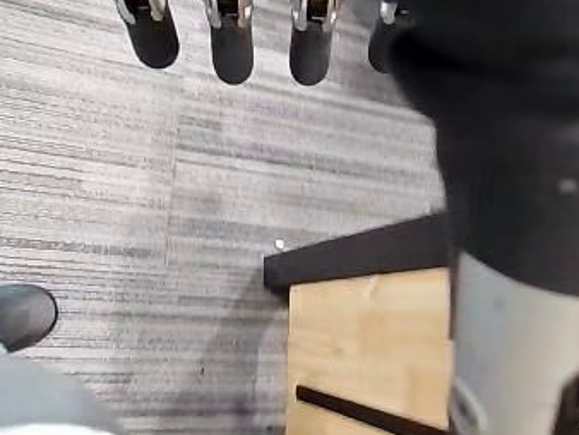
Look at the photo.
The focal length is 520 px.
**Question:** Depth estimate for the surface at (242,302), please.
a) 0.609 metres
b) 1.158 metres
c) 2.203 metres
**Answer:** a) 0.609 metres

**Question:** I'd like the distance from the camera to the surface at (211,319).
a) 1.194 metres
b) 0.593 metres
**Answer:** b) 0.593 metres

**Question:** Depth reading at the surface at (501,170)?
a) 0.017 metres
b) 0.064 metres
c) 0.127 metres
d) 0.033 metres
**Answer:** b) 0.064 metres

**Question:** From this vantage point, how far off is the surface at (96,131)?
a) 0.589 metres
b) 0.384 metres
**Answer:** a) 0.589 metres

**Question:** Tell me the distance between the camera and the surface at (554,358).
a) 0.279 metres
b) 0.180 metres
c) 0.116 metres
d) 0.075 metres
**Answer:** d) 0.075 metres

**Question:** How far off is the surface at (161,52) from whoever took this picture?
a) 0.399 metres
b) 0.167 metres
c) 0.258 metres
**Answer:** b) 0.167 metres

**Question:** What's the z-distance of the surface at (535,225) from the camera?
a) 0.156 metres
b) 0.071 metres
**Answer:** b) 0.071 metres

